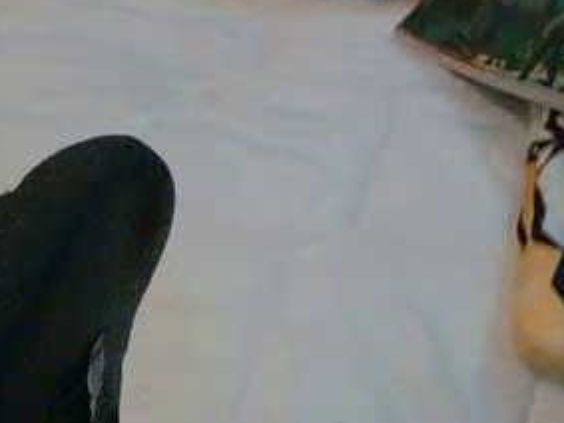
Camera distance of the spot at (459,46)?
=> Approximately 42.1 centimetres
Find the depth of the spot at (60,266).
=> Approximately 7.2 centimetres
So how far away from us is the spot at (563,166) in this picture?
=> Approximately 36.8 centimetres
